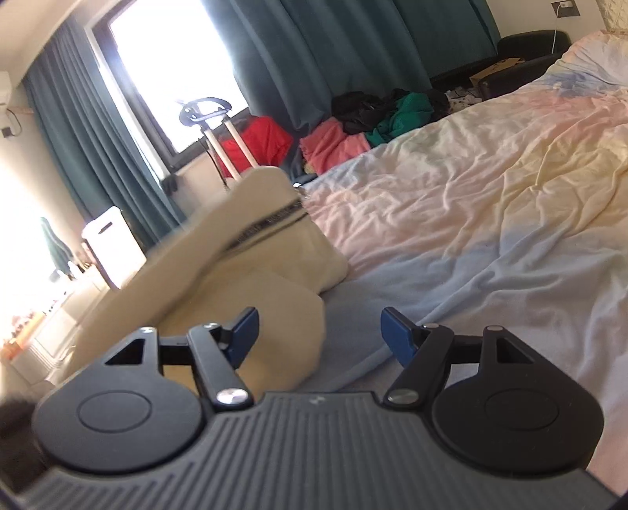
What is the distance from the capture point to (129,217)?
1687 millimetres

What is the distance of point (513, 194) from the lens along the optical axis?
12.84 inches

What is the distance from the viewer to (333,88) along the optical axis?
1.481 metres

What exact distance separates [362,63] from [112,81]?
1674 mm

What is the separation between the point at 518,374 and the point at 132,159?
6.668 ft

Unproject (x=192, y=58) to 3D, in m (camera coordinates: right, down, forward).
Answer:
(-0.800, -1.178, 1.433)

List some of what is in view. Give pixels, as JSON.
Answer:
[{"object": "cream garment", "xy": [243, 275]}]

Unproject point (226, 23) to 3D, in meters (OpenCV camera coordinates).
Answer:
(-0.531, -1.256, 1.233)

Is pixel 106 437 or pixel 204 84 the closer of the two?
pixel 106 437

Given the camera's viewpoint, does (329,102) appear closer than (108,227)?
No

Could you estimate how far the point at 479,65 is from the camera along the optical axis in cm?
135.2

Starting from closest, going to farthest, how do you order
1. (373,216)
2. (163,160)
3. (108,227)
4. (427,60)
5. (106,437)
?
1. (106,437)
2. (373,216)
3. (108,227)
4. (427,60)
5. (163,160)

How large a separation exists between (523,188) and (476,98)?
116.0 cm

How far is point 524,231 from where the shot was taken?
0.866ft

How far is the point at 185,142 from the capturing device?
173.2 centimetres

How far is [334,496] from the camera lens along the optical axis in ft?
0.112

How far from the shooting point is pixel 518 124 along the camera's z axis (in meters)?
0.459

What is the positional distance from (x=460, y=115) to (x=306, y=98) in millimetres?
1067
